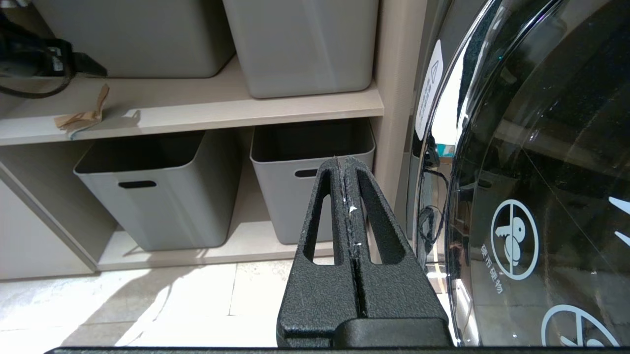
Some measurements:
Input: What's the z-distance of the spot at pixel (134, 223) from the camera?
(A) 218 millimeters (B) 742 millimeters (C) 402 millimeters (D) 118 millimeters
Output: B
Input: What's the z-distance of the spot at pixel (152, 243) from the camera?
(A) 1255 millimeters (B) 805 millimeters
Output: B
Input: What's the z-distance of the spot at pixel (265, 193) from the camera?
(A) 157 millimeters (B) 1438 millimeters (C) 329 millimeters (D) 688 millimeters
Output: D
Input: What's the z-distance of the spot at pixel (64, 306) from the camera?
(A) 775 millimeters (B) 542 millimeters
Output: A
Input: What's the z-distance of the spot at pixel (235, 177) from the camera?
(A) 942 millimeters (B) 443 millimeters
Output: A
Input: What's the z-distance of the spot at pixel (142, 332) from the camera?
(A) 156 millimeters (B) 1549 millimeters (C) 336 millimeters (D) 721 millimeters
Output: D
